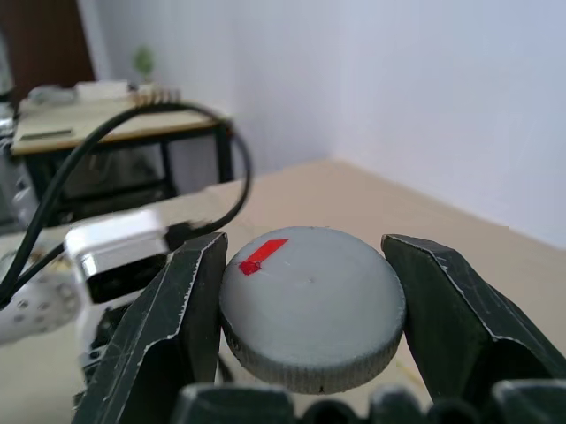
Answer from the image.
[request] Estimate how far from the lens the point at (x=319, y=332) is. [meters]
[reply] Around 0.077 meters
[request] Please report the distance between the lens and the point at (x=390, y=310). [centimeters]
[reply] Around 8.1 centimeters
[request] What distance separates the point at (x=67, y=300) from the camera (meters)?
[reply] Around 0.274 meters
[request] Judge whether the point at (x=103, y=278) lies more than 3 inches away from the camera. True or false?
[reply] True
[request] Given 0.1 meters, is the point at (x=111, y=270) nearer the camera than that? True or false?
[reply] False
